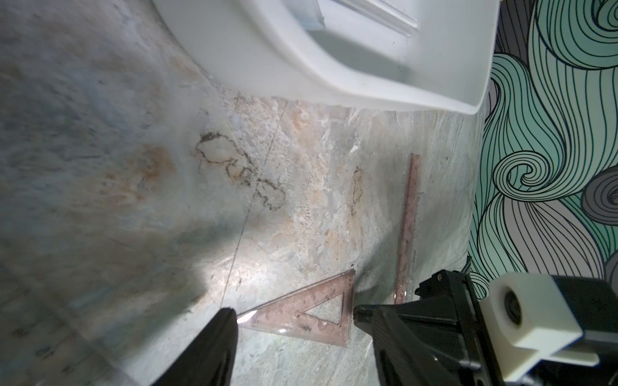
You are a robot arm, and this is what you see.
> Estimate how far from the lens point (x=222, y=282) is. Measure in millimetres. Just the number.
112
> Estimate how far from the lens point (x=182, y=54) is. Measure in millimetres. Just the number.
88
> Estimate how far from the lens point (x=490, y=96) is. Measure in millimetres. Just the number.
551
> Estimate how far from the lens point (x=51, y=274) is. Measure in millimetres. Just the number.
71
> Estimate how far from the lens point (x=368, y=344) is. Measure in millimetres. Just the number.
240
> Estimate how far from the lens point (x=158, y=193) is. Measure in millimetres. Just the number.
88
